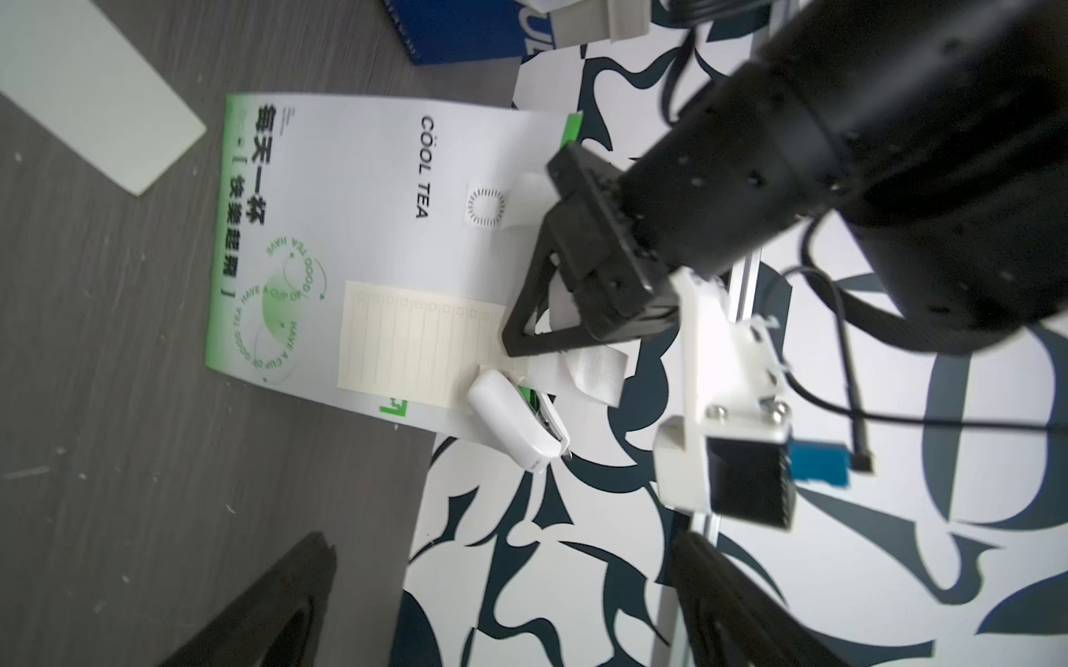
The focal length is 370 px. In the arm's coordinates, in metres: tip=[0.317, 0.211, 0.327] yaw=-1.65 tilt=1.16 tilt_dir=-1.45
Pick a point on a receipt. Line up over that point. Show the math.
Receipt: at (410, 339)
Spot straight below the gripper: (32, 361)
Error right in the image ≈ 0.113 m
Error up in the image ≈ 0.006 m
Image right, in the arm's axes = (cos(yaw), sin(yaw)) = (cos(-1.65), sin(-1.65)) = (-0.079, -0.997)
Image up, in the arm's axes = (-sin(yaw), cos(yaw)) = (0.997, -0.079)
Move = error right × image right + error up × image up = 0.113 × (-0.079, -0.997) + 0.006 × (0.997, -0.079) = (-0.003, -0.113) m
Target = tip + move = (0.317, 0.211) + (-0.003, -0.113) = (0.314, 0.098) m
Distance to move = √((-0.003)² + (-0.113)²) = 0.113 m
Already lined up (within 0.02 m)? 0.113 ≥ 0.02, so no
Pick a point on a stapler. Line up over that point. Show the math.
Stapler: at (513, 422)
Spot straight below the gripper: (32, 361)
Error right in the image ≈ 0.093 m
Error up in the image ≈ -0.021 m
Image right, in the arm's axes = (cos(yaw), sin(yaw)) = (cos(-1.65), sin(-1.65)) = (-0.079, -0.997)
Image up, in the arm's axes = (-sin(yaw), cos(yaw)) = (0.997, -0.079)
Move = error right × image right + error up × image up = 0.093 × (-0.079, -0.997) + (-0.021) × (0.997, -0.079) = (-0.028, -0.091) m
Target = tip + move = (0.317, 0.211) + (-0.028, -0.091) = (0.289, 0.120) m
Distance to move = √((-0.028)² + (-0.091)²) = 0.095 m
Already lined up (within 0.02 m)? 0.095 ≥ 0.02, so no
